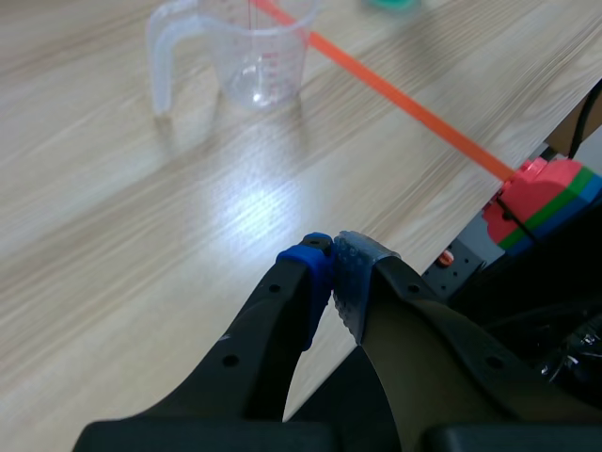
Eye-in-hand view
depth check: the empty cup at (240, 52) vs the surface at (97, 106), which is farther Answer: the surface at (97, 106)
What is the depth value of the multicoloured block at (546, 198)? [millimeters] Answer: approx. 288 mm
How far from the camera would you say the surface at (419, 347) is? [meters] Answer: approx. 0.079 m
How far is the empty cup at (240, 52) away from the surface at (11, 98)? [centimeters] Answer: approx. 21.2 cm
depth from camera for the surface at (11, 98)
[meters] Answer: approx. 0.316 m
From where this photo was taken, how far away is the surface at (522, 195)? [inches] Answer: approx. 11.9 in
